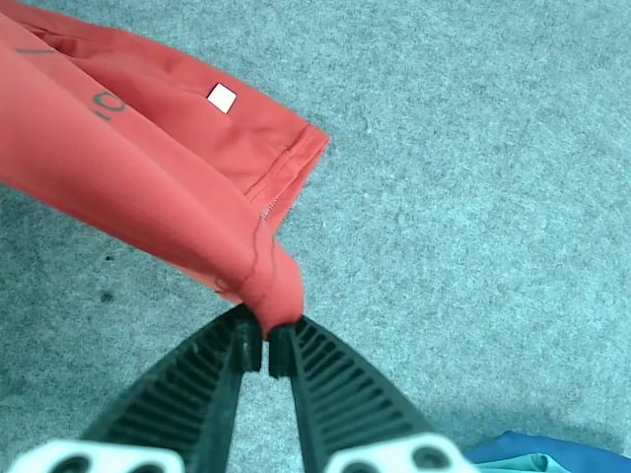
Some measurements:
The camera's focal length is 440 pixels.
[INFO] d(the surface at (247, 344), the surface at (538, 15)) (centimetres): 37.6
[INFO] d(the surface at (358, 59), the surface at (497, 365)) (centimetres): 24.5
[INFO] d(the surface at (416, 169), the surface at (479, 61)) (centimetres): 10.4
[INFO] the surface at (497, 365) depth (from camera) (centimetres): 31.9
[INFO] estimated depth of the surface at (358, 59) (centimetres): 33.4
